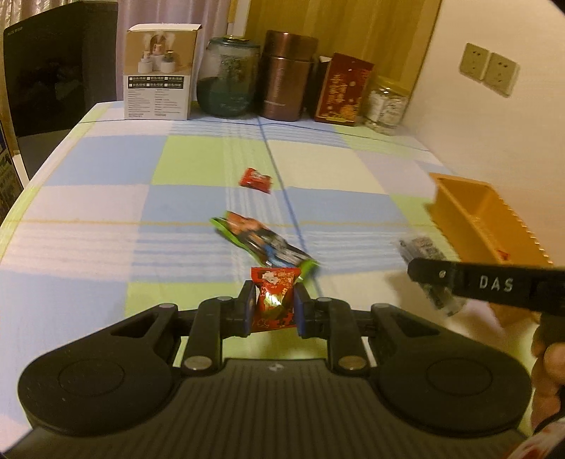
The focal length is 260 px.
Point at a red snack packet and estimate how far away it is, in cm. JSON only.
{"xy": [251, 179], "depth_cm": 34.2}
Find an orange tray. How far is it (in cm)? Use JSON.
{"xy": [495, 234], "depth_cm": 36.7}
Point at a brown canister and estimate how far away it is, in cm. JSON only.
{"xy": [287, 53], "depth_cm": 44.3}
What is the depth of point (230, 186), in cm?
33.8
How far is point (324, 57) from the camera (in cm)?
49.6
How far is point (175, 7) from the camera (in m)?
0.91
